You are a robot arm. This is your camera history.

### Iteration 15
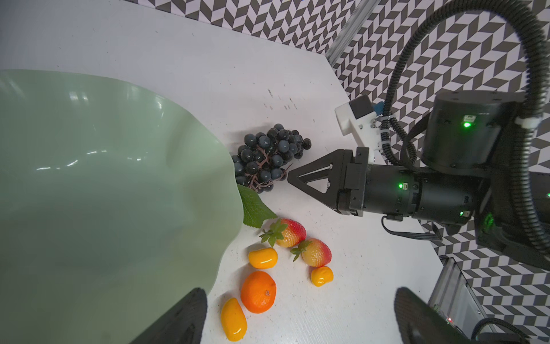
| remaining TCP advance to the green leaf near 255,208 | 14.9 centimetres. |
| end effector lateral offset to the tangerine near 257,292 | 3.3 centimetres to the left. |
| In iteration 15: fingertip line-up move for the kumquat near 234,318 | 5.7 centimetres to the left; 12.2 centimetres down. |

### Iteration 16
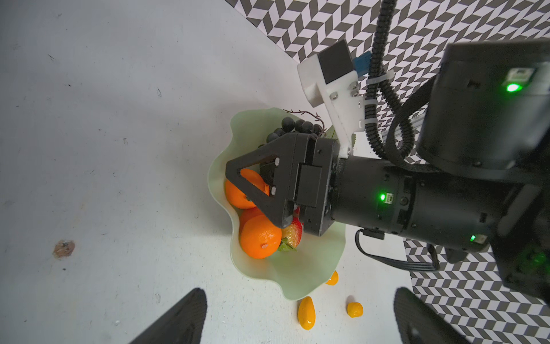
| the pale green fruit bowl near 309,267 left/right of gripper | Right. |

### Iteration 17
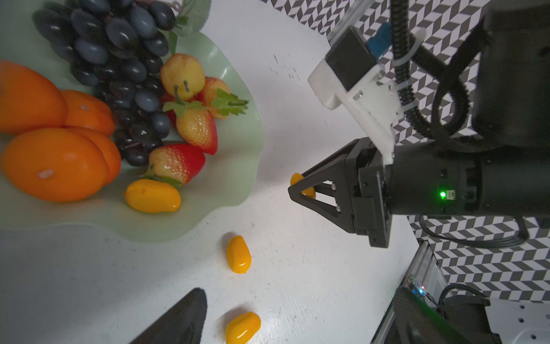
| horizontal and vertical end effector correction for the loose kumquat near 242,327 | 4.8 centimetres to the left; 12.3 centimetres down. |

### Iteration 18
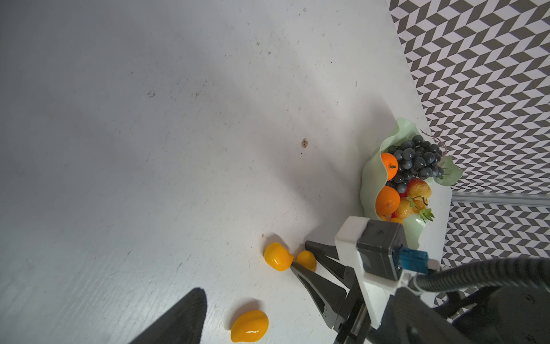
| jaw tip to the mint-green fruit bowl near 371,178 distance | 24.7 centimetres. |

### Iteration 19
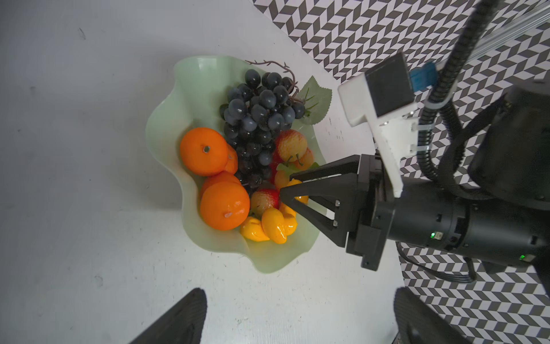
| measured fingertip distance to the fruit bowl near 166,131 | 14.6 centimetres. |

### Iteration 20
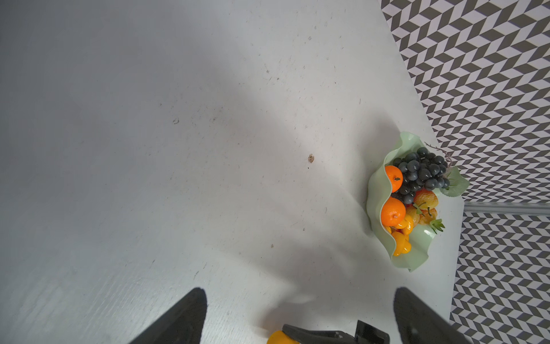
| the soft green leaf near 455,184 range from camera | 35.7 centimetres. |
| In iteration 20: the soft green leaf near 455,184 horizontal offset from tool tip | 30.6 centimetres to the right. |
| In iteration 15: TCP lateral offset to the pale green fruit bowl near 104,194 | 18.1 centimetres to the left. |
